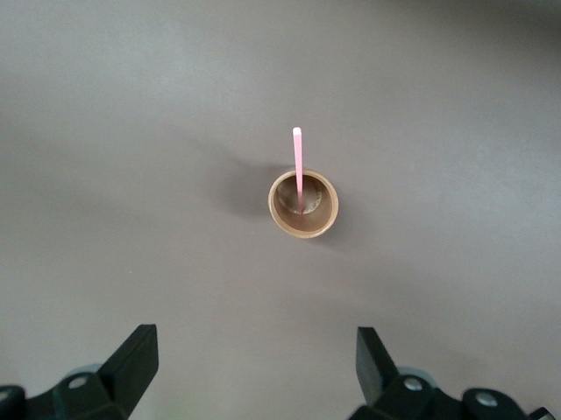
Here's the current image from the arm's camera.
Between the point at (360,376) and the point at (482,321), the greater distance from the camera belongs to the point at (482,321).
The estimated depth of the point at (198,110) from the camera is 0.502 metres.
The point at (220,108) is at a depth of 0.501 metres.
